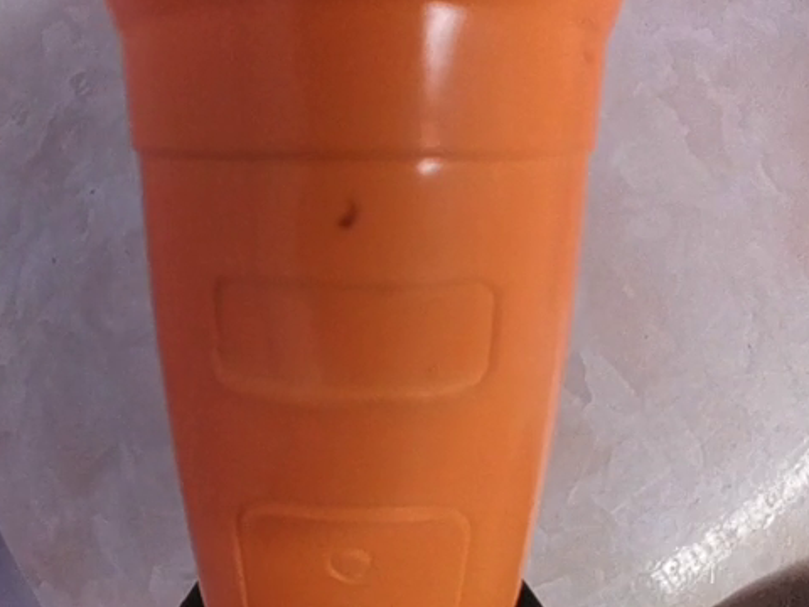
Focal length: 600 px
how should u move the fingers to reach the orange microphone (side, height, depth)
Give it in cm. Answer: 0.0 cm right, then 8.3 cm up, then 1.7 cm back
